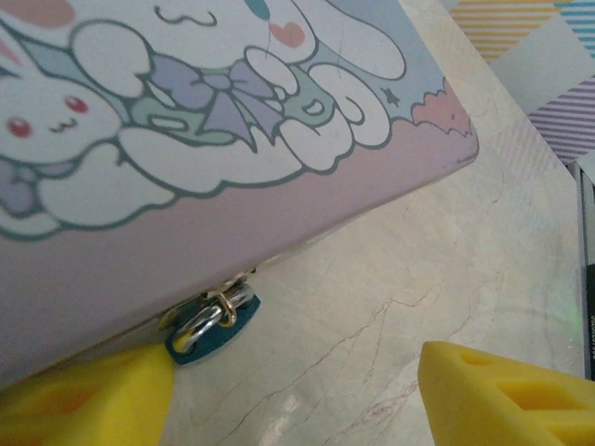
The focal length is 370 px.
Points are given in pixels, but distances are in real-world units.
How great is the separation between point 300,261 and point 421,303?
73mm

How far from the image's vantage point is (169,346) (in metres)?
0.100

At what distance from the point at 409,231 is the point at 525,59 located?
41.7 centimetres

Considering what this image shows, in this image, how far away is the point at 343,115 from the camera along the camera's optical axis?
0.245ft

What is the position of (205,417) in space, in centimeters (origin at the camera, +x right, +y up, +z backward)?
(-2.5, -5.5, -10.4)

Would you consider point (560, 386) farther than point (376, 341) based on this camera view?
No

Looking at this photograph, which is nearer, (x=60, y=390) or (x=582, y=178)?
(x=60, y=390)

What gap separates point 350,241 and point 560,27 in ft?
1.521

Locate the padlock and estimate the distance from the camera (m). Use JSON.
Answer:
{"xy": [212, 325], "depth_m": 0.102}

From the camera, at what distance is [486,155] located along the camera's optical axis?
1.024ft

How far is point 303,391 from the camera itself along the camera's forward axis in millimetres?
124

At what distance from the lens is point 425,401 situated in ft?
0.299

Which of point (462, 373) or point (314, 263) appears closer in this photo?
point (462, 373)

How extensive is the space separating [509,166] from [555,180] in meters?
0.112

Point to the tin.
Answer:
(279, 186)

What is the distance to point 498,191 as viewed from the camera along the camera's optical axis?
294 mm

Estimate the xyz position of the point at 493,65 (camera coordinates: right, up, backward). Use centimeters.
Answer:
(27.1, 21.4, -48.6)

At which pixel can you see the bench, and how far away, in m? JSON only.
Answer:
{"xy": [390, 307], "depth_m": 0.166}

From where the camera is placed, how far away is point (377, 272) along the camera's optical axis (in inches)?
6.72

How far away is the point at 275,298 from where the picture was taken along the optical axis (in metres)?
0.133
